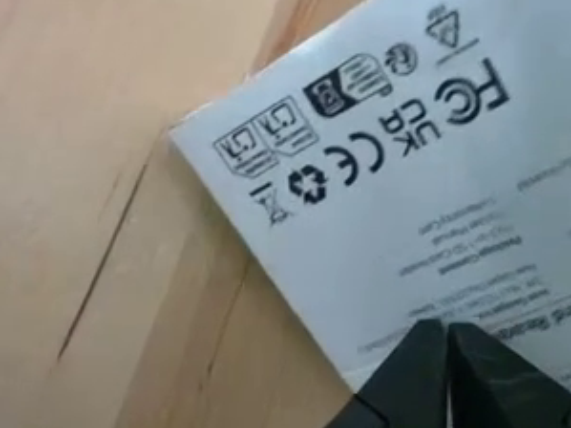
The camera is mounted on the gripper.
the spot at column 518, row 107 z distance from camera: 9.0 cm
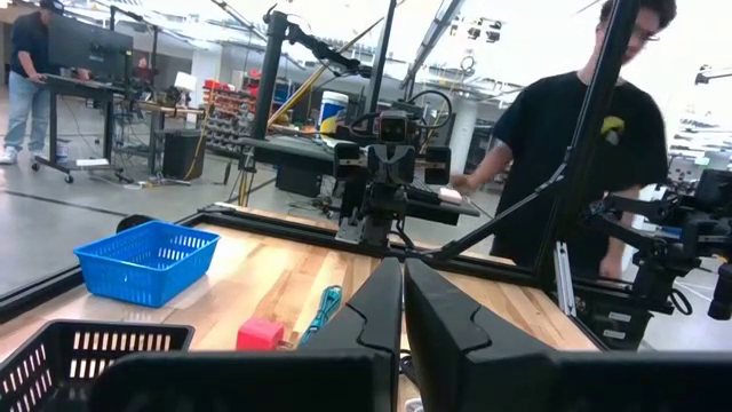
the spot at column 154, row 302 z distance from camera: 36.3 cm
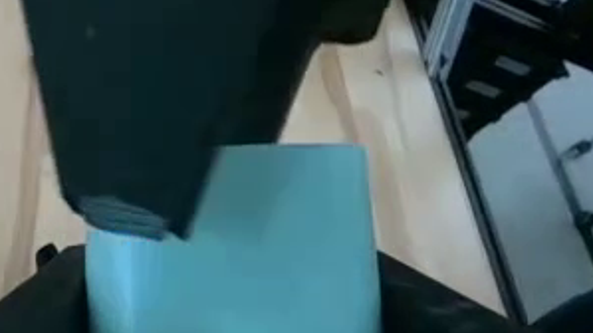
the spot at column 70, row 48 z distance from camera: 5.9 cm
